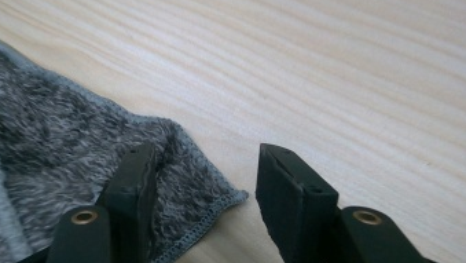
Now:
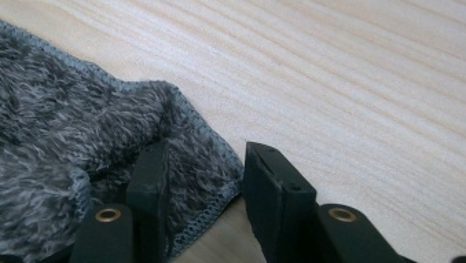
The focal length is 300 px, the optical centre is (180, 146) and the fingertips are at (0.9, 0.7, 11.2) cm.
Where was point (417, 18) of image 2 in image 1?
[382, 57]
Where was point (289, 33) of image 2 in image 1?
[273, 71]
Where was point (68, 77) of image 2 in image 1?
[89, 111]
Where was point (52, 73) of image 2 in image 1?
[77, 108]
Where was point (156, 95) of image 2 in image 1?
[162, 130]
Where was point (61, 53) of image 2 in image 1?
[83, 89]
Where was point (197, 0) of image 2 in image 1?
[196, 44]
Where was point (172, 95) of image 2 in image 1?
[175, 131]
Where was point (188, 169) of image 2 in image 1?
[185, 189]
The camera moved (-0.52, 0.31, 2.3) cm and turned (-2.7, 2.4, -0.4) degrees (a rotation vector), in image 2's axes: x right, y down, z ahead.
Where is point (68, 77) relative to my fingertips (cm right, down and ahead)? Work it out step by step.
Match in image 1: (89, 111)
Lens distortion: small
Corrected for the turn = (89, 111) rotated by (2.7, -2.4, 0.4) degrees = (75, 95)
Parallax in y = 95 − 77 = 18 px
Pixels from centre = 95 − 146 = -51 px
Depth = (focal length × move down − pixels from centre × move ahead) ÷ parallax = (300 × 0.31 − (-51) × 2.3) ÷ 18 = (93 − (-117.3)) ÷ 18 = 210.3 ÷ 18 = 11.7 cm
Right of the camera = (x − centre x) × depth ÷ focal length = (68 − 180) × 11.7 ÷ 300 = -4.4 cm
Down from the camera = (y − centre y) × depth ÷ focal length = (77 − 146) × 11.7 ÷ 300 = -2.7 cm
From the fingertips = (right, down, depth) − fingertips = (-4.4, -2.7, 11.7) − (0.9, 0.7, 11.2) = (-5.3, -3.4, 0.5) cm
Would closing now pinch that exact spot? no
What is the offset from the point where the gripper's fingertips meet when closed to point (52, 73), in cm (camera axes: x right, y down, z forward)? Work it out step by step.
Match in image 1: (77, 108)
Lens distortion: small
Corrected for the turn = (77, 108) rotated by (2.7, -2.4, 0.4) degrees = (62, 92)
Parallax in y = 92 − 73 = 19 px
Pixels from centre = 92 − 146 = -54 px
Depth = (focal length × move down − pixels from centre × move ahead) ÷ parallax = (300 × 0.31 − (-54) × 2.3) ÷ 19 = (93 − (-124.2)) ÷ 19 = 217.2 ÷ 19 = 11.4 cm
Right of the camera = (x − centre x) × depth ÷ focal length = (52 − 180) × 11.4 ÷ 300 = -4.9 cm
Down from the camera = (y − centre y) × depth ÷ focal length = (73 − 146) × 11.4 ÷ 300 = -2.8 cm
From the fingertips = (right, down, depth) − fingertips = (-4.9, -2.8, 11.4) − (0.9, 0.7, 11.2) = (-5.8, -3.5, 0.2) cm
Would closing now pinch that exact spot? no
